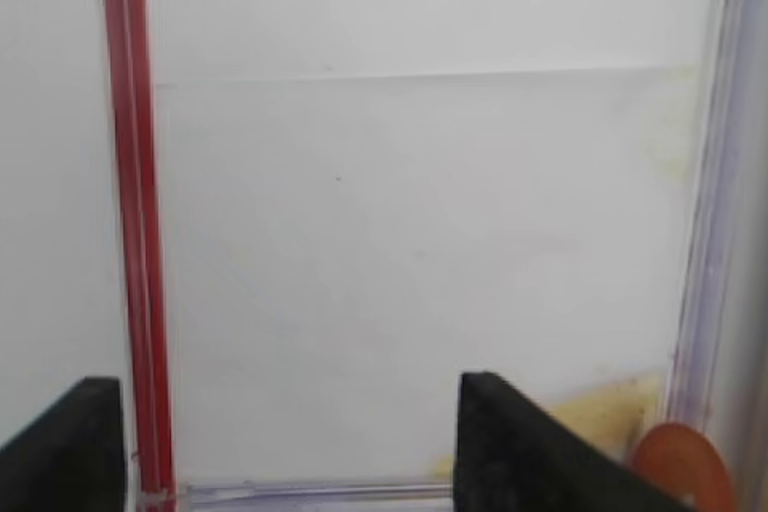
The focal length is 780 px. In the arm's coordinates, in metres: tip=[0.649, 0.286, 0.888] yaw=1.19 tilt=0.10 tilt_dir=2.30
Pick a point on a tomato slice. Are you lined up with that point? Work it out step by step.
Tomato slice: at (677, 460)
Where the gripper would land: (270, 239)
Error right in the picture ≈ 0.114 m
Error up in the picture ≈ -0.060 m
Picture right, in the arm's axes = (cos(yaw), sin(yaw)) = (cos(1.19), sin(1.19)) = (0.372, 0.928)
Picture up, in the arm's axes = (-sin(yaw), cos(yaw)) = (-0.928, 0.372)
Move = error right × picture right + error up × picture up = 0.114 × (0.372, 0.928) + (-0.060) × (-0.928, 0.372) = (0.098, 0.083) m
Goal = tip + move = (0.649, 0.286) + (0.098, 0.083) = (0.747, 0.369) m
Length of the move = √(0.098² + 0.083²) = 0.128 m
Lined up (within 0.02 m)? 0.128 ≥ 0.02, so no
